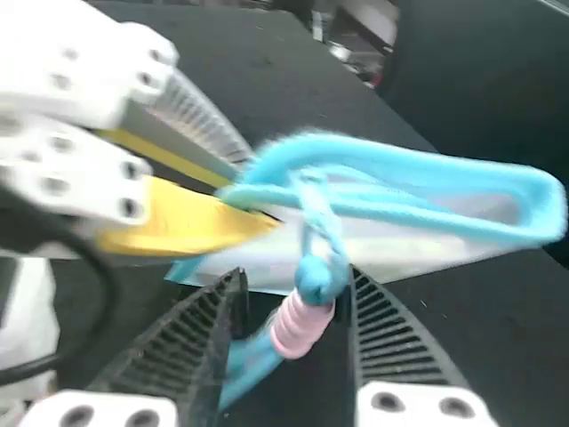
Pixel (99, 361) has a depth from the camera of 25.5 centimetres.
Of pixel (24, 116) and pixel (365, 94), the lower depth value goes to pixel (24, 116).
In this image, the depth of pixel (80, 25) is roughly 10.8 centimetres.
